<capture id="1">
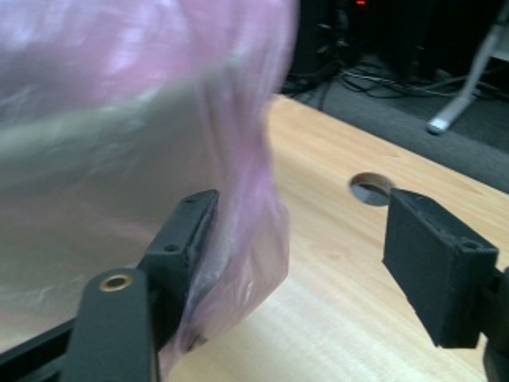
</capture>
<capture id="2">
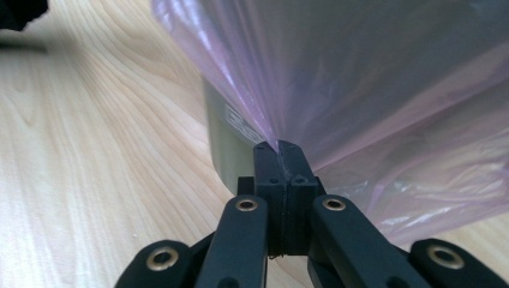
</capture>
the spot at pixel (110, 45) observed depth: 0.30 metres
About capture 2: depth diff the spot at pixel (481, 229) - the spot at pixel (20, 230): 0.05 metres
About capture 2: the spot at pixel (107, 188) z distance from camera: 0.19 metres
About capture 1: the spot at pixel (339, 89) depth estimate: 1.79 metres
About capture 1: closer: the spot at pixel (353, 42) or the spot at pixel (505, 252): The spot at pixel (505, 252)
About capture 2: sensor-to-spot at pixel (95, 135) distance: 0.22 metres
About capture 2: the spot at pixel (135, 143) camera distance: 0.22 metres
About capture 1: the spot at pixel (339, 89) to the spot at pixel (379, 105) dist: 0.23 metres
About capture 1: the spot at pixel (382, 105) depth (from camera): 1.68 metres
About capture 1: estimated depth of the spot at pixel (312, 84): 1.76 metres
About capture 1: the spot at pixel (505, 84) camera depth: 1.71 metres
